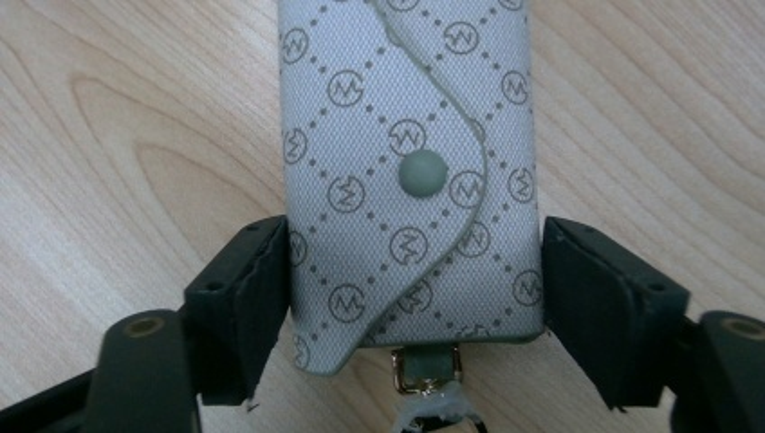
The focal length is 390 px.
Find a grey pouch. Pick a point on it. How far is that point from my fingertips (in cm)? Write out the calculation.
Where the fingertips would meet: pixel (412, 239), depth: about 11.2 cm
Grey pouch: pixel (410, 172), depth: about 7.7 cm
Ahead = object depth - fingertip depth = 7.7 - 11.2 = -3.5 cm
Right of the fingertips: about -0.3 cm
Down from the fingertips: about -1.5 cm
Distance = sqrt(ahead^2 + right^2 + down^2) = sqrt((-3.5)^2 + (-0.3)^2 + (-1.5)^2) = 3.8 cm
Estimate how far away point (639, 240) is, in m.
0.113
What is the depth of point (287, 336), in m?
0.112
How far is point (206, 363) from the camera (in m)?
0.066
